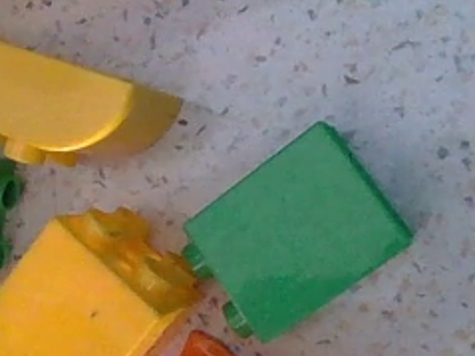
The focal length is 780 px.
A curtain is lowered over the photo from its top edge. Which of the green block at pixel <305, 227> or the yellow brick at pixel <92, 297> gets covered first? The green block.
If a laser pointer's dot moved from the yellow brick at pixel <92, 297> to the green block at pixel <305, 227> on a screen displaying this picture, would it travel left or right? Right.
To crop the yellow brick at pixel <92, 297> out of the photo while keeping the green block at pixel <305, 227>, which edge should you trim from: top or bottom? Bottom.
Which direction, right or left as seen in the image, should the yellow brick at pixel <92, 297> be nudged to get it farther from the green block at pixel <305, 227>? Left.
